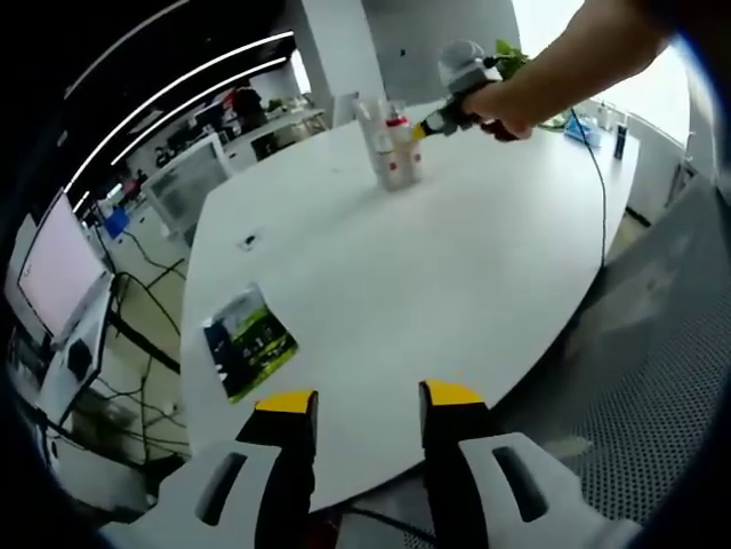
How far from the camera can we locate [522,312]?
0.736 ft

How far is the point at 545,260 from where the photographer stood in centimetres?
25.9

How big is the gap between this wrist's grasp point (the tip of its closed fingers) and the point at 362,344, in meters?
0.125

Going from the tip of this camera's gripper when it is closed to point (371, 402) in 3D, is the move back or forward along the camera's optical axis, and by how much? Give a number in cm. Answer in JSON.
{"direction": "forward", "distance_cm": 7.9}

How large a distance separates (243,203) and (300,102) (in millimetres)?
4809

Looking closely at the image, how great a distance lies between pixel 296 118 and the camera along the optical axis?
2206 mm

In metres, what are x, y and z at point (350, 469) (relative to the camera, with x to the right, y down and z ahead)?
(-0.017, 0.171, 0.162)

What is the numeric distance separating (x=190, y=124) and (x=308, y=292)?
529.8 centimetres

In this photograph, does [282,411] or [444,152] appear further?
[444,152]

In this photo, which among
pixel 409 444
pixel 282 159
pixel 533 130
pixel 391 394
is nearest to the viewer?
pixel 409 444

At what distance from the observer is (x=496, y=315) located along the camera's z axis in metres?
0.232

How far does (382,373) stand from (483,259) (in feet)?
0.620

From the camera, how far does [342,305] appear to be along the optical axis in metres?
0.288

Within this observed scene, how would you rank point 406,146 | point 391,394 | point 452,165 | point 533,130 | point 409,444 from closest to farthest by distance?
point 409,444
point 391,394
point 406,146
point 452,165
point 533,130

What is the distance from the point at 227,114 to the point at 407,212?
4892 millimetres

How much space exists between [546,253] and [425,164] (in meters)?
0.350

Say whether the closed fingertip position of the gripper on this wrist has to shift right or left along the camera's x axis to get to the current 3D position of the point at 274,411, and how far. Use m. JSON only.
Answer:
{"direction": "left", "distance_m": 0.035}

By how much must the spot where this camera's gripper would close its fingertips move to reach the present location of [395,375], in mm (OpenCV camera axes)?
(27, 46, 92)

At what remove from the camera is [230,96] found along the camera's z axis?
3067mm

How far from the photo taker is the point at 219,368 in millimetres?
255

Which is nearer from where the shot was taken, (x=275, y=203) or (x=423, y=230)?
(x=423, y=230)

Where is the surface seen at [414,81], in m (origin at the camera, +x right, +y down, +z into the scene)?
(0.585, -2.537, 2.418)

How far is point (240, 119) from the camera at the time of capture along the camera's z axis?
3077 mm

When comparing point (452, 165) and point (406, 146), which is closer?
point (406, 146)

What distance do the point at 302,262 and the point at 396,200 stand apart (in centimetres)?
19.9

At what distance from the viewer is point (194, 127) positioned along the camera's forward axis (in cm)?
311.5

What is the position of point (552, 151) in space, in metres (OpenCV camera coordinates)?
(0.521, -0.350, 0.478)
